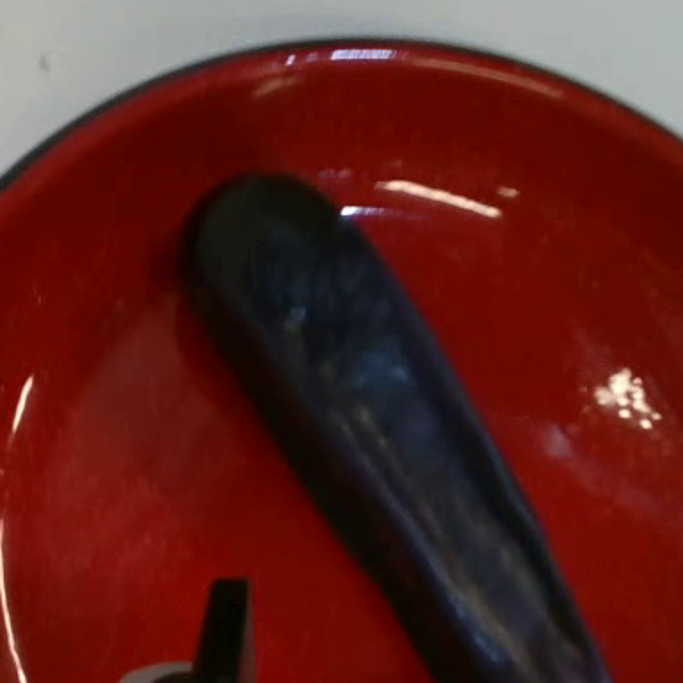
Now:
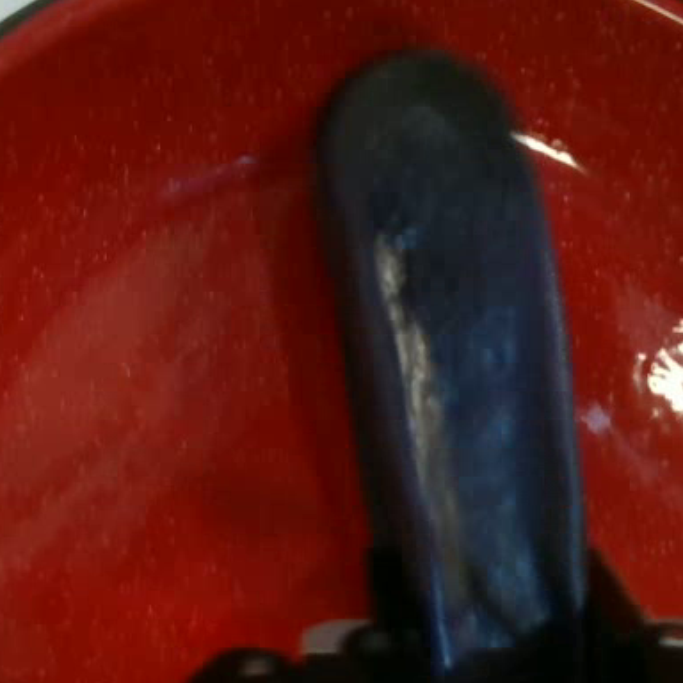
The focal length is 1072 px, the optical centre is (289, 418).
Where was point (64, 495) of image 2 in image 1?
[114, 515]
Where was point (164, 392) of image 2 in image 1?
[187, 426]
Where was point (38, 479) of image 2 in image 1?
[91, 504]
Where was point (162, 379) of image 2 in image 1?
[184, 416]
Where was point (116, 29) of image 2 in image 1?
[129, 145]
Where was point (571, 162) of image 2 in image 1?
[498, 216]
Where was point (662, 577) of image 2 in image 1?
[605, 543]
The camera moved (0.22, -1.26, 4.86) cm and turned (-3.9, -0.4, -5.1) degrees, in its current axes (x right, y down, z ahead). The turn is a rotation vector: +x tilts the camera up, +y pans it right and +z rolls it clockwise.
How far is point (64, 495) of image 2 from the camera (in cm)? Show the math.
In image 1: (114, 515)
Lens distortion: small
Corrected for the turn = (114, 515) rotated by (3.9, 0.4, 5.1) degrees = (118, 426)
Shift in y = 426 - 495 = -69 px
Pixels from centre = 426 - 418 = 8 px
Depth = (focal length × move down - pixels from centre × move ahead) / shift = (1072 × (-1.26) - 8 × 4.86) / (-69) = (-1350.72 - 38.88) / (-69) = -1389.6 / (-69) = 20.1 cm
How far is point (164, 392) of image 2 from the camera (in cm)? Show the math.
In image 1: (187, 426)
Lens distortion: small
Corrected for the turn = (187, 426) rotated by (3.9, 0.4, 5.1) degrees = (197, 344)
Shift in y = 344 - 392 = -48 px
Pixels from centre = 344 - 418 = -74 px
Depth = (focal length × move down - pixels from centre × move ahead) / shift = (1072 × (-1.26) - (-74) × 4.86) / (-48) = (-1350.72 - (-359.64)) / (-48) = -991.08 / (-48) = 20.6 cm
